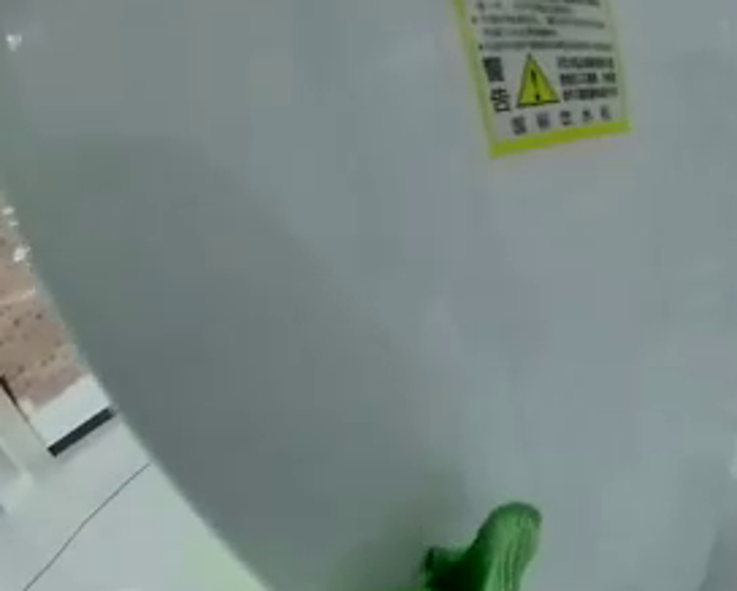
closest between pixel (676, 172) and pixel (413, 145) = pixel (413, 145)
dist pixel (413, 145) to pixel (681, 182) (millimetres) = 109
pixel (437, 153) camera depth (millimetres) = 86
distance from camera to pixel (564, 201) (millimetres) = 116
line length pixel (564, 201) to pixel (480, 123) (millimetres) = 43
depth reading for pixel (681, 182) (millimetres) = 126
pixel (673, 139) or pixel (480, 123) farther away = pixel (673, 139)
